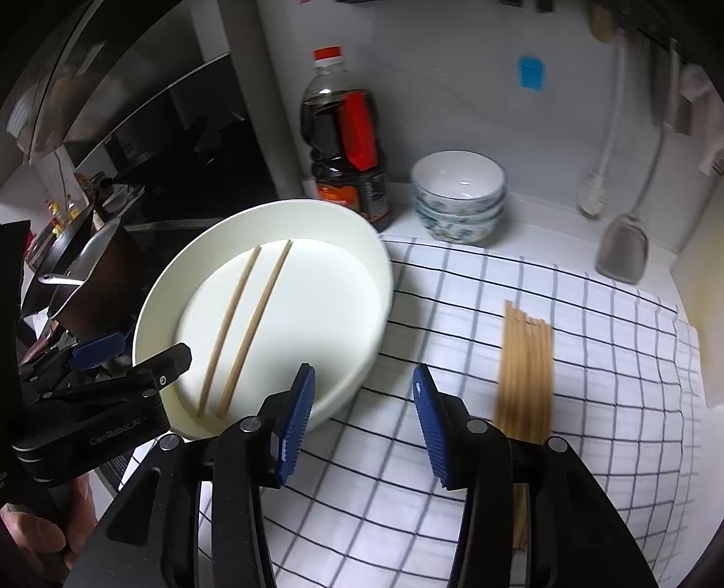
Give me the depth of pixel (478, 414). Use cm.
22.6 cm
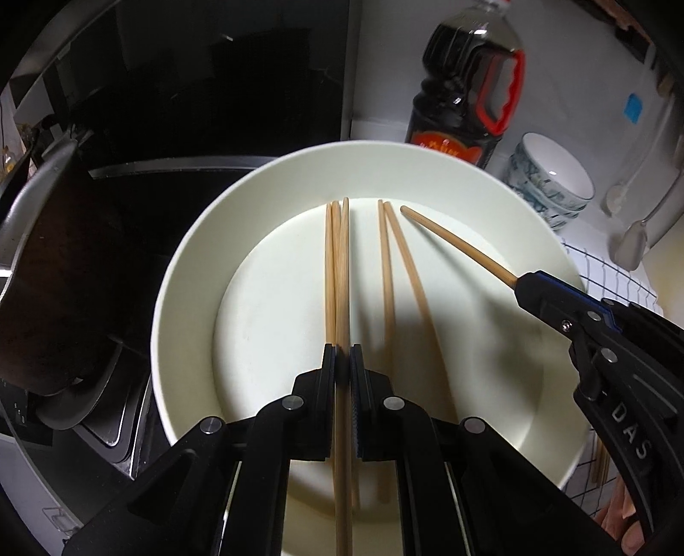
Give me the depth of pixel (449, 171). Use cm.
19.9 cm
